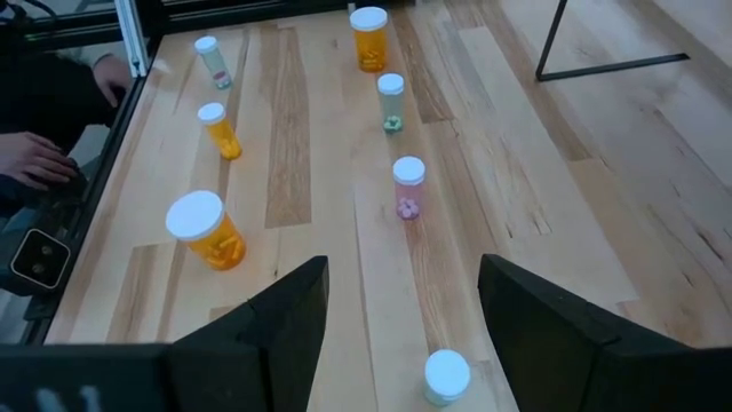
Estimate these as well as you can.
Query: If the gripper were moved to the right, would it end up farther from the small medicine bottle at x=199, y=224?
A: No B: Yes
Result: B
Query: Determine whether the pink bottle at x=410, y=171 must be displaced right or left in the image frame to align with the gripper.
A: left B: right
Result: A
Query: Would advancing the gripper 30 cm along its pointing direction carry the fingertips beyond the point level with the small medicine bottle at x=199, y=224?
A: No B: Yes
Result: B
